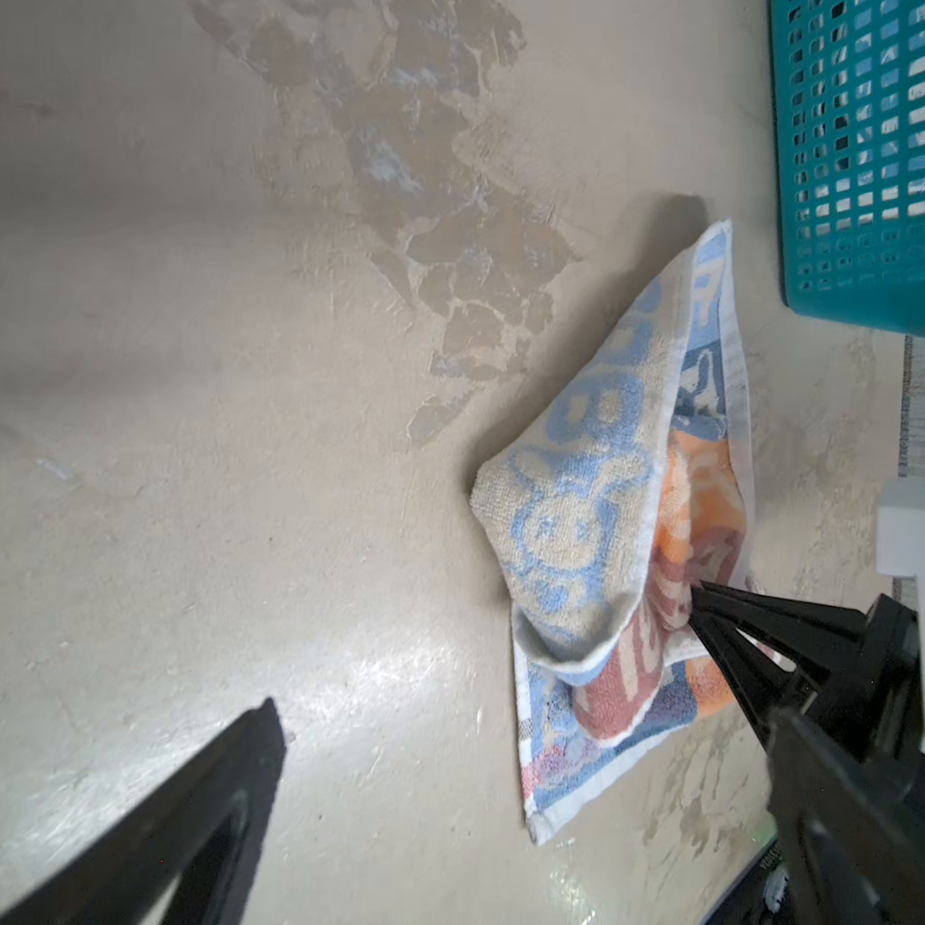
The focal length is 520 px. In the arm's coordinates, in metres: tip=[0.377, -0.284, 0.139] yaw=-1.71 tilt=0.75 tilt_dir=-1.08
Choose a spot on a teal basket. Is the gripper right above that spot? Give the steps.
Teal basket: pixel (876, 160)
Where the gripper would land: (318, 580)
Error right in the image ≈ 0.278 m
Error up in the image ≈ 0.188 m
Image right, in the arm's axes = (cos(yaw), sin(yaw)) = (cos(-1.71), sin(-1.71)) = (-0.139, -0.990)
Image up, in the arm's axes = (-sin(yaw), cos(yaw)) = (0.990, -0.139)
Move = error right · image right + error up · image up = 0.278 · (-0.139, -0.990) + 0.188 · (0.990, -0.139) = (0.147, -0.301) m
Target = tip + move = (0.377, -0.284) + (0.147, -0.301) = (0.524, -0.585) m
Length of the move = √(0.147² + (-0.301)²) = 0.335 m
Lined up (within 0.02 m)? 0.335 ≥ 0.02, so no
